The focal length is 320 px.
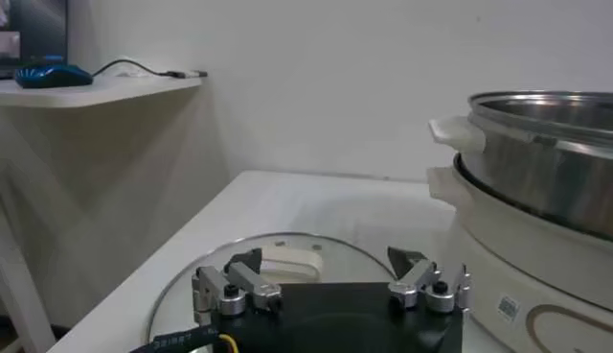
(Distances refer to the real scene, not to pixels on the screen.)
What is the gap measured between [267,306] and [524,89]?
641 mm

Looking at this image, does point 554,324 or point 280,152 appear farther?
point 280,152

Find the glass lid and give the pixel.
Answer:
[288, 252]

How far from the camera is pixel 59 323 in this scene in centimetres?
111.9

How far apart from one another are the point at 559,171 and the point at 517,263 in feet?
0.300

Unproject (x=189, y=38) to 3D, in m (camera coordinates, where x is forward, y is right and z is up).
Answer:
(0.668, -0.257, 0.299)

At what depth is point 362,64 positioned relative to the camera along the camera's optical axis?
24.46 inches

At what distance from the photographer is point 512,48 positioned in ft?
1.839

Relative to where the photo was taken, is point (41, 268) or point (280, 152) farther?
point (41, 268)

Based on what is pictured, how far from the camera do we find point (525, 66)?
567mm

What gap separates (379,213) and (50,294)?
1178 millimetres

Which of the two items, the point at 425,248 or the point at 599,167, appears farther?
the point at 425,248

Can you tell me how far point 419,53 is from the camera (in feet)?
1.948

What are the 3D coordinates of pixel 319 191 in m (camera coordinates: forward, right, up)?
(0.636, 0.020, -0.024)

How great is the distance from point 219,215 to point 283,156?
0.774 ft

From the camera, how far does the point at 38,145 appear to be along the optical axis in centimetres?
83.9

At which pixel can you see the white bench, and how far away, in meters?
(288, 196), 0.616 meters

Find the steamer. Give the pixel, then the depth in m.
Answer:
[536, 183], 0.242 m

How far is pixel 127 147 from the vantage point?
789mm

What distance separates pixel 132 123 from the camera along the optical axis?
0.763 m
